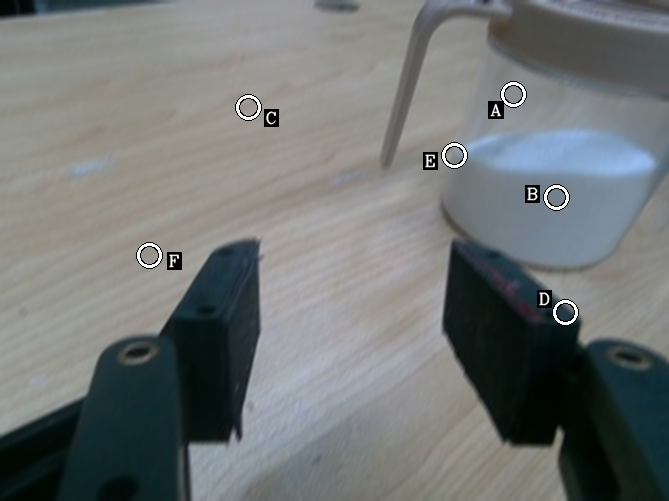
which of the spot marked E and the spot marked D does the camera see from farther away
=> the spot marked E
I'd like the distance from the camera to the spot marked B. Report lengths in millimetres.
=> 170 mm
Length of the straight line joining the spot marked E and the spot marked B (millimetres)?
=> 47 mm
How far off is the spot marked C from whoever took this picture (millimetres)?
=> 281 mm
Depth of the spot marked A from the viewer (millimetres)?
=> 161 mm
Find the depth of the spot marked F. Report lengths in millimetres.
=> 175 mm
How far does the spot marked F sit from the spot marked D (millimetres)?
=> 150 mm
